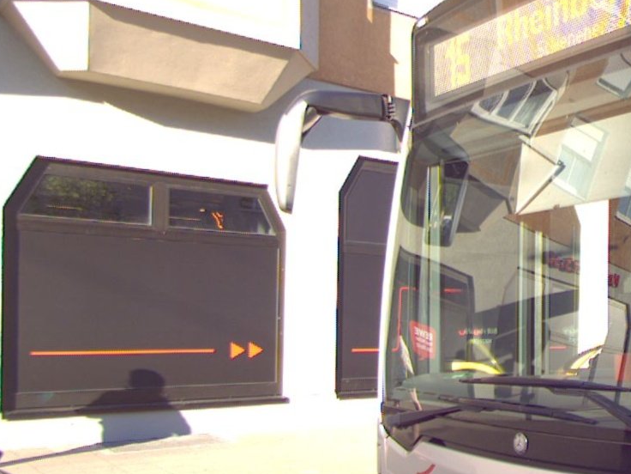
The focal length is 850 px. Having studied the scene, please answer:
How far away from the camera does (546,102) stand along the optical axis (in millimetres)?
3289

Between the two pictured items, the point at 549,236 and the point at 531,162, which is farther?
the point at 549,236

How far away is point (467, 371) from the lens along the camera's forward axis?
151 inches

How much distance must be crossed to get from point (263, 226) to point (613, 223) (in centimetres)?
652

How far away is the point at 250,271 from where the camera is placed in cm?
1024

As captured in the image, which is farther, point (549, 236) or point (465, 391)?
point (549, 236)

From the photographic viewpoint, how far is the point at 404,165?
4.06 m

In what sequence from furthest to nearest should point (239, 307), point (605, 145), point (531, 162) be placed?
point (239, 307) → point (531, 162) → point (605, 145)

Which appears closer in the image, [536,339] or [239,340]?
[536,339]

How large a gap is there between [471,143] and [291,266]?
6.22 meters

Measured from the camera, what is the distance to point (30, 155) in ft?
30.0

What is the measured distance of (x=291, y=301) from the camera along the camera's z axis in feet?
32.6

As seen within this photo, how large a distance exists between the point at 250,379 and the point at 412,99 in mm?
6374

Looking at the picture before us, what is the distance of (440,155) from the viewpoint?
13.6 ft

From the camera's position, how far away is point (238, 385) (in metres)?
10.1

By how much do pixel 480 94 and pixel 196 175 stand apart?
22.0 ft

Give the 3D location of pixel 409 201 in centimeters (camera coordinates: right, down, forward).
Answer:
(44, -16, 403)

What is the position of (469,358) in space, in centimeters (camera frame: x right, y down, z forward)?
(77, 59, 426)

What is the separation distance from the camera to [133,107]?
31.7 ft

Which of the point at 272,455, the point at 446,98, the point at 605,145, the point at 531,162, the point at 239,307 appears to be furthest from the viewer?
the point at 239,307

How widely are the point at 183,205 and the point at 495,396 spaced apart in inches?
598

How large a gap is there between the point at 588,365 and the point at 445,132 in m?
1.28

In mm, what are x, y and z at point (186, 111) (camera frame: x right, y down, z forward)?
(-1341, -1292, 9934)
